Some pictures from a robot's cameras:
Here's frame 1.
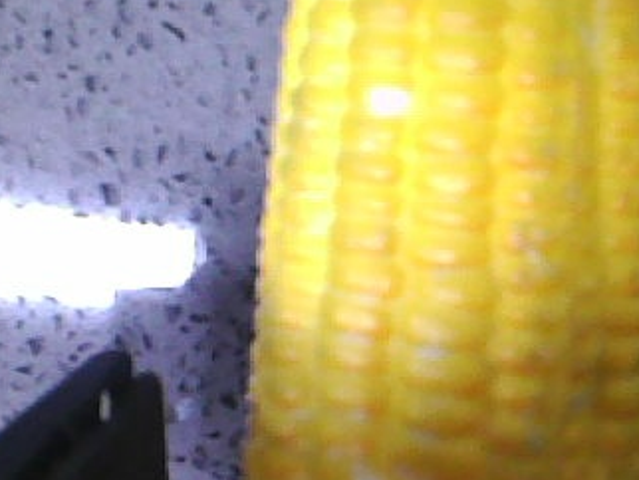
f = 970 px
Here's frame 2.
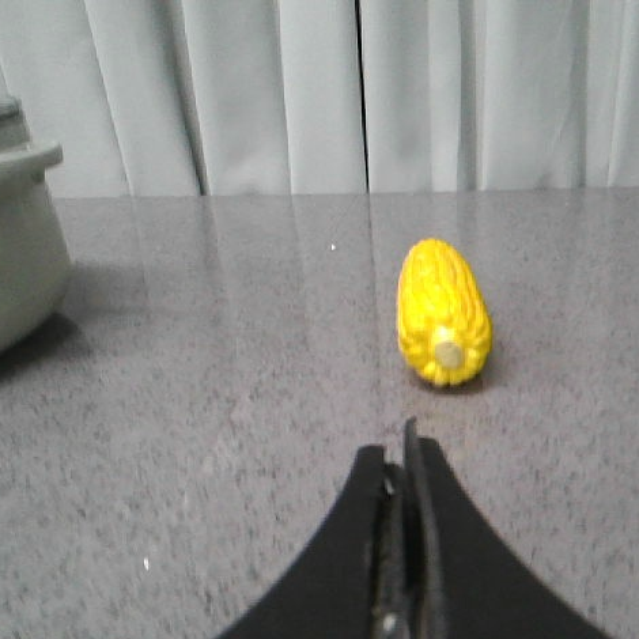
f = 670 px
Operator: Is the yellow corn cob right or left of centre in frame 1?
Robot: Right
